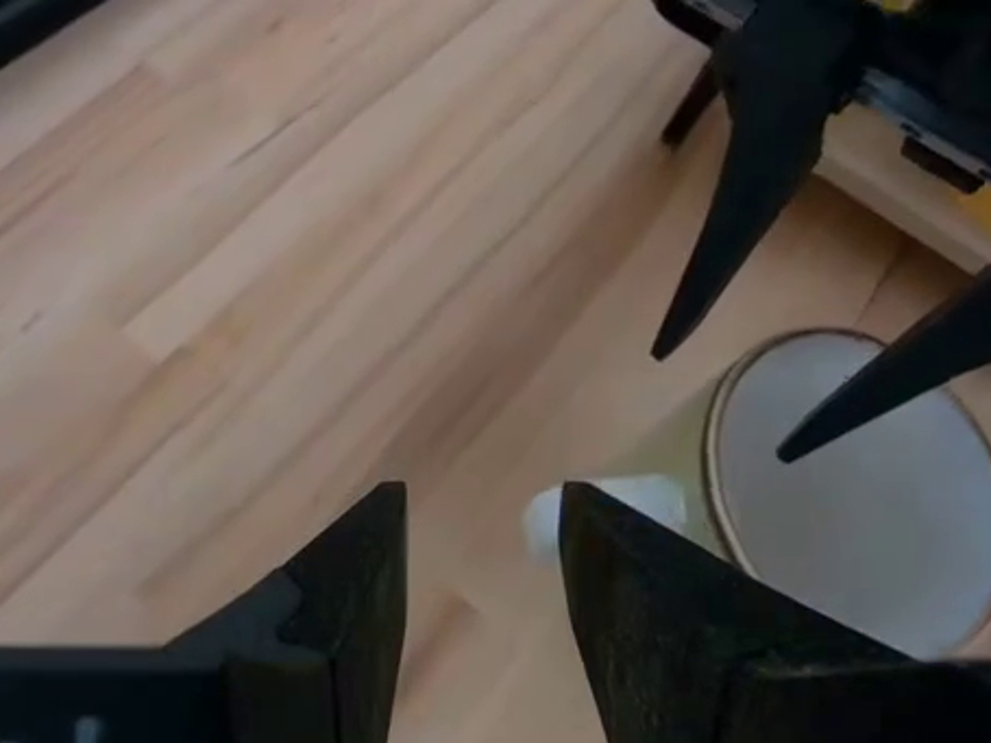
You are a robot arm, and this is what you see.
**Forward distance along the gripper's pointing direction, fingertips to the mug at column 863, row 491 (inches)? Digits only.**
3.0

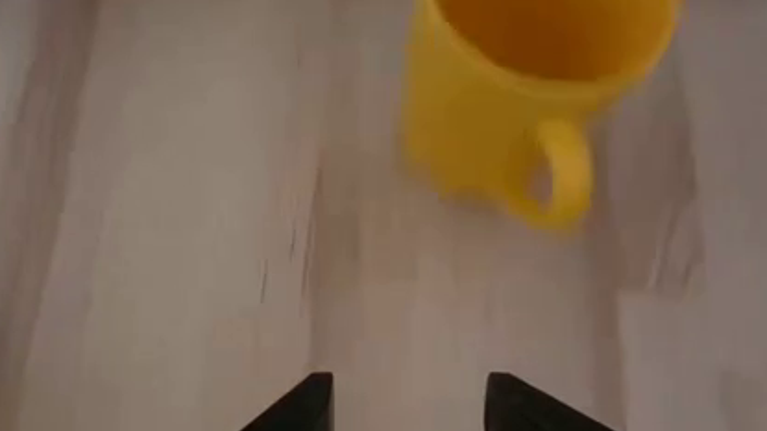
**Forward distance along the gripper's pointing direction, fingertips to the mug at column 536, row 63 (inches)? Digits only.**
6.7

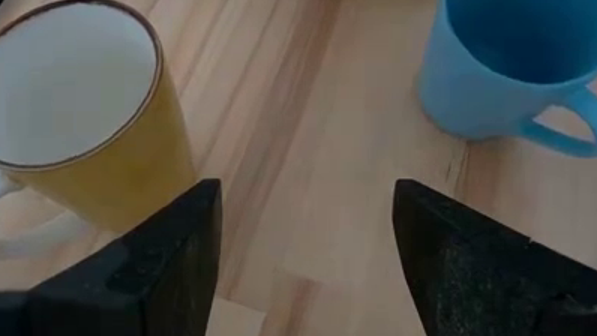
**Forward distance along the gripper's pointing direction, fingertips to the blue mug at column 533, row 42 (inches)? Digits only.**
7.8

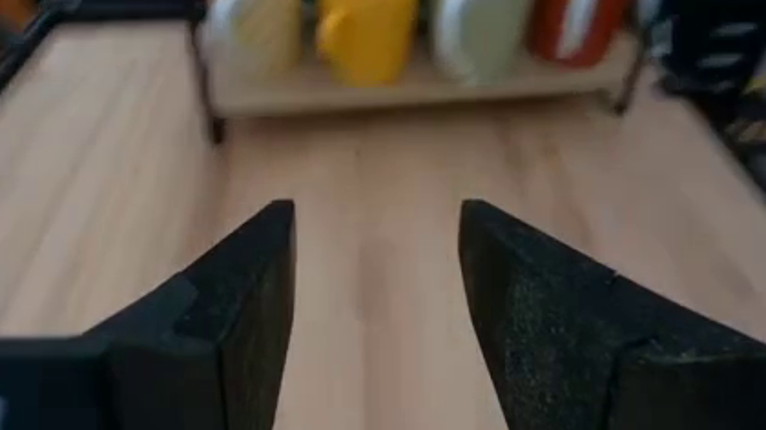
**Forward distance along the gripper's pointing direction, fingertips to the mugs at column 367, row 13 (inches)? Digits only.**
16.1

